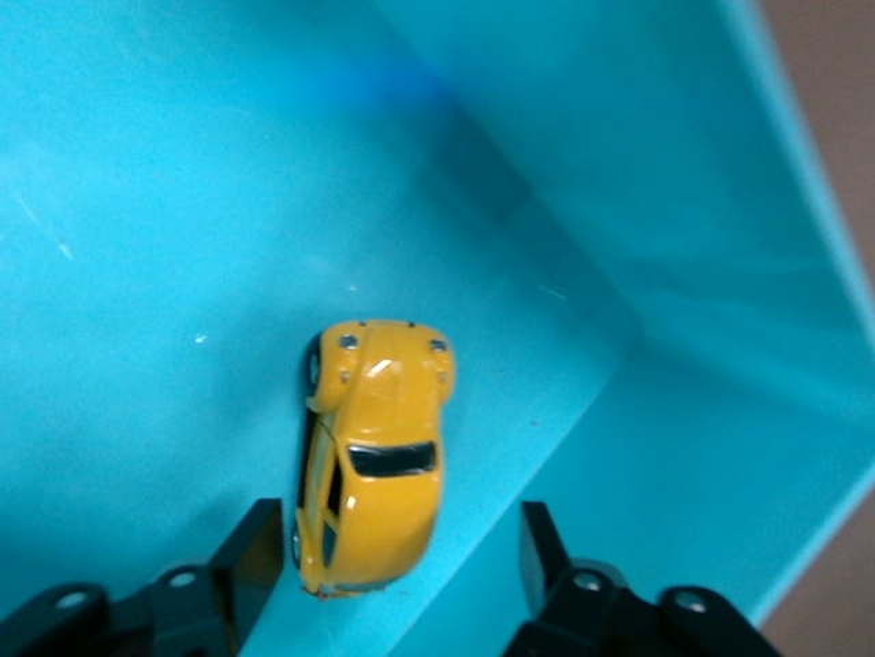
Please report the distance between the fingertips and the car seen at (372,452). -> 0.030 m.
